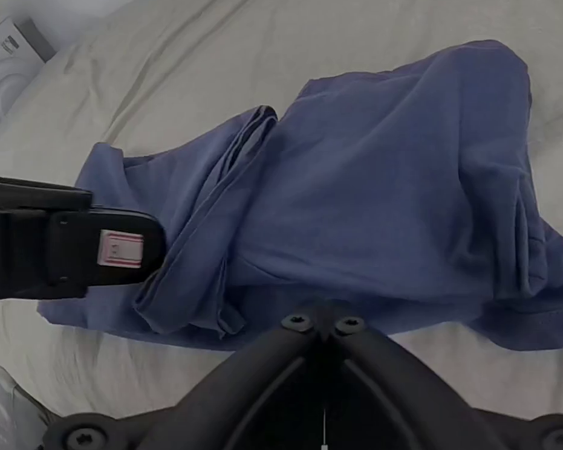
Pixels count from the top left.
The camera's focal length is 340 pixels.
Could you estimate how far the spot at pixel <388, 47> is from the camera? A rough figure will do.
Answer:
About 26 cm.
Judging by depth only, is the spot at pixel <250, 313> nearer to the viewer than the spot at pixel <92, 62>?
Answer:
Yes.
In this picture, how far from the camera is the spot at pixel <548, 15>? A rough figure will do.
Answer:
About 19 cm.
